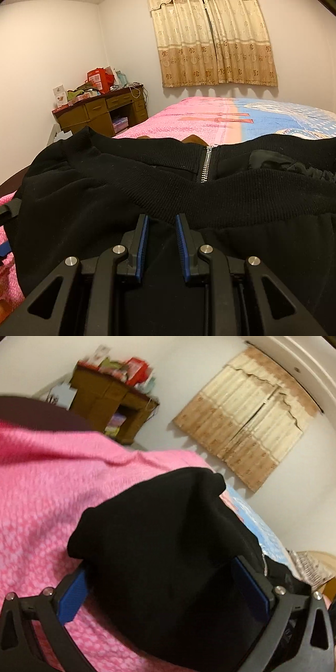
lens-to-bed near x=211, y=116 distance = 56.6 centimeters
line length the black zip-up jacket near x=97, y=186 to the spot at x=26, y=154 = 168.5 centimeters
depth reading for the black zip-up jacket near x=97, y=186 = 13.8 centimeters
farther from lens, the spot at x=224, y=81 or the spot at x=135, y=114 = the spot at x=135, y=114
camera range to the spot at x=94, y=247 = 9.7 centimeters
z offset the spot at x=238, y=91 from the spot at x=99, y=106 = 26.3 centimeters
